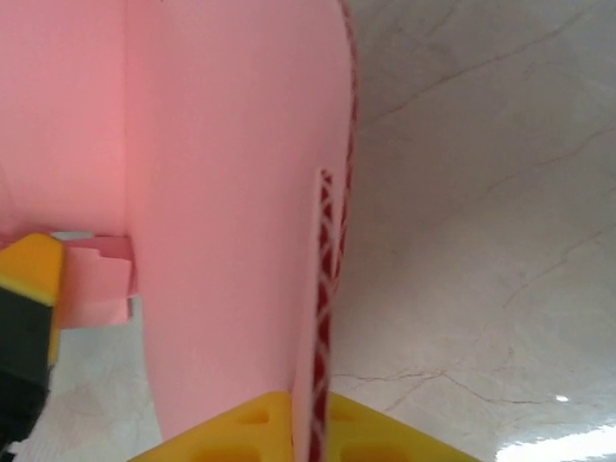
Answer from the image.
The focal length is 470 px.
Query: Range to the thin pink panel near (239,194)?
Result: It's roughly 4.8 in from the lens.
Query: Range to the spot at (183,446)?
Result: It's roughly 2.7 in from the lens.
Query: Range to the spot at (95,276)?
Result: It's roughly 8.4 in from the lens.
